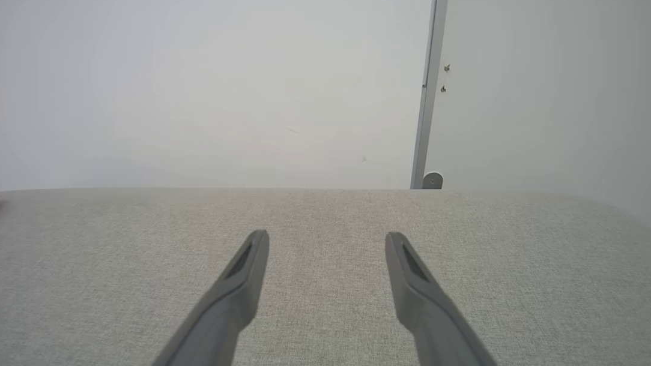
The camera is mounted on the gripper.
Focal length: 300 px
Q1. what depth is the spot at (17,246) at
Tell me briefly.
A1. Maybe 310mm.

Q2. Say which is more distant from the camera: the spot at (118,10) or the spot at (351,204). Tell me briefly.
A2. The spot at (118,10) is deeper.

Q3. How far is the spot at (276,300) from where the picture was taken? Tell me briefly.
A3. Depth: 237mm.

